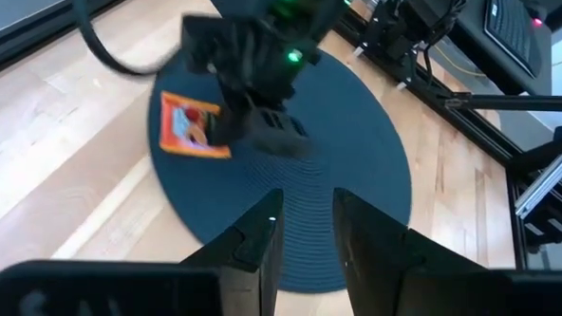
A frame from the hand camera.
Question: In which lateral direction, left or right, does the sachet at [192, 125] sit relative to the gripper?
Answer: left

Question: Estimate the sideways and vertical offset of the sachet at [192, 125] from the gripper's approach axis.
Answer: 9.8 cm left and 3.6 cm down

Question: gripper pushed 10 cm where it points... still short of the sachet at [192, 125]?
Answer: Yes

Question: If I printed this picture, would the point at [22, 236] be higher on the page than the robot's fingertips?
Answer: No

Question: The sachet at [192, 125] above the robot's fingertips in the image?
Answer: Yes

